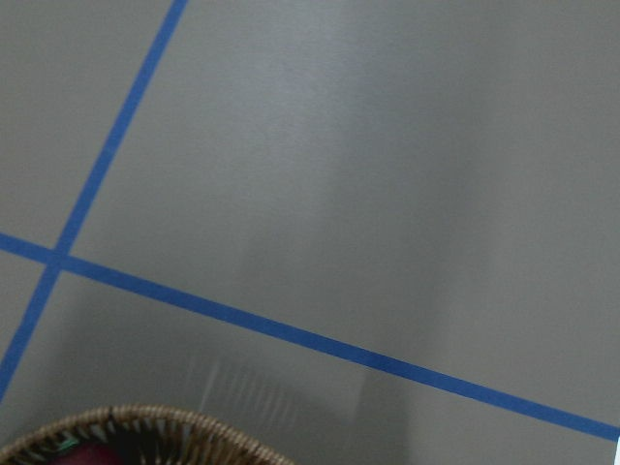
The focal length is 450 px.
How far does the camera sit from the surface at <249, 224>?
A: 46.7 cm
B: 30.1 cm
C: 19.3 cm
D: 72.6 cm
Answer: B
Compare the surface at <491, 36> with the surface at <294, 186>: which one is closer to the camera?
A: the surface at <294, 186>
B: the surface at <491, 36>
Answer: A
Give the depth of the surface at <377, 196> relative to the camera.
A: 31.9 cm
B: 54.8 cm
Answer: A
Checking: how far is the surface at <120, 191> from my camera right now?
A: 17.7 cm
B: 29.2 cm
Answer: B
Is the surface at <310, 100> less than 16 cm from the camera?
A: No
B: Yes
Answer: A
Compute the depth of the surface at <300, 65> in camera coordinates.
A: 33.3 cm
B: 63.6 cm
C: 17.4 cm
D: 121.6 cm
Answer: A
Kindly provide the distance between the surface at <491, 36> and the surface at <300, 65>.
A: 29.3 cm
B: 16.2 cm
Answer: B
